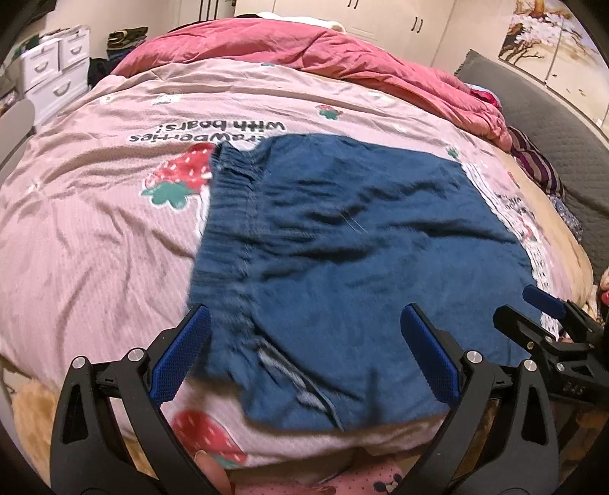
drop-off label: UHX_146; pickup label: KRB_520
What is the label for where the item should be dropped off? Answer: UHX_146
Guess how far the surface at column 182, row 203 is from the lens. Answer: 7.4 inches
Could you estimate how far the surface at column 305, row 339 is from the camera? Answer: 5.0 inches
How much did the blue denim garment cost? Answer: The photo doesn't show its price, so I can't tell.
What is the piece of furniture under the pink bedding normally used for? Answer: Sleeping and resting
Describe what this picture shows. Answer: A blue denim garment lies on a bed with pink bedding decorated with strawberries, with black gripper jaws with blue pads in the foreground.
